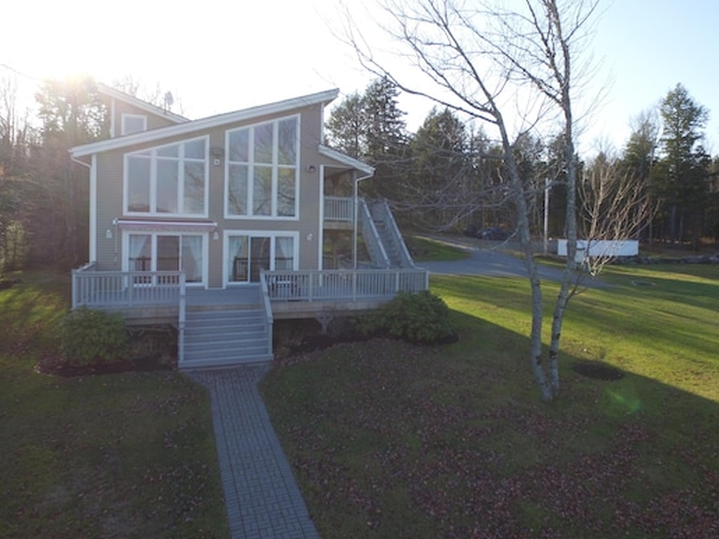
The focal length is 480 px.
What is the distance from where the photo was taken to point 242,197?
54.9 feet

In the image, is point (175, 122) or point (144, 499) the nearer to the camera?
point (144, 499)

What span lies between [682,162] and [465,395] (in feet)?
156

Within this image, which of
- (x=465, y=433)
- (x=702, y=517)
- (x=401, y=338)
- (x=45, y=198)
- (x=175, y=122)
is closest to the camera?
(x=702, y=517)

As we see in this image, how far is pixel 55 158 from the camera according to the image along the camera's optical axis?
2681 cm

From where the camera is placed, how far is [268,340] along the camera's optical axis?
42.8 ft

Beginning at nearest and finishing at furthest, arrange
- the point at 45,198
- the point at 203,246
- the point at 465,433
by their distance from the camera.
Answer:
the point at 465,433
the point at 203,246
the point at 45,198

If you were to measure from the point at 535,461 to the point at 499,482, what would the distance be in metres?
0.91

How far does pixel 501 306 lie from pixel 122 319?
1307 centimetres

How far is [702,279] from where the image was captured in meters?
30.4

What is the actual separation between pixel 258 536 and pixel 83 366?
786cm

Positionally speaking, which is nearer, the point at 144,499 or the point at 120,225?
the point at 144,499

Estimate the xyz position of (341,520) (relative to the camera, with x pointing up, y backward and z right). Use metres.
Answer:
(-3.22, -6.34, -0.22)

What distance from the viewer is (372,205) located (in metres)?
22.0

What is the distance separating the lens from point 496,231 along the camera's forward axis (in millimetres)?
47890

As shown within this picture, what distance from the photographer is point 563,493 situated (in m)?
6.82

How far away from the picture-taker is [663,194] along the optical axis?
45.2 metres

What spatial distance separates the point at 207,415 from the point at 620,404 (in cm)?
826

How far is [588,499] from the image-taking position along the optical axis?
6.70 metres

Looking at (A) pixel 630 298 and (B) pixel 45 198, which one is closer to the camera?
(A) pixel 630 298

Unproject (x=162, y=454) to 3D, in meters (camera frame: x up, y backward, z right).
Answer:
(-2.99, -8.15, -3.18)

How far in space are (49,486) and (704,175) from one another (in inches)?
2166

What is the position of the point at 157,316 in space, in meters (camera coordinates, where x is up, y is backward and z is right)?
(-1.21, -13.06, -5.31)
